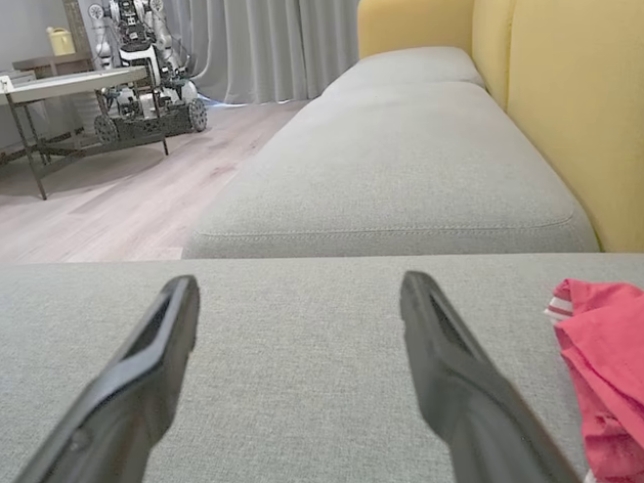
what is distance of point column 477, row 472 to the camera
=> roughly 7.3 centimetres
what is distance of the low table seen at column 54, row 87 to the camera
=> roughly 202.7 centimetres
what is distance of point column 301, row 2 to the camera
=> roughly 349.1 centimetres
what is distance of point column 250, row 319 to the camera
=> roughly 39.9 centimetres
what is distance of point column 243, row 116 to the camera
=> roughly 336.0 centimetres
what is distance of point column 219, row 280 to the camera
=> roughly 47.3 centimetres
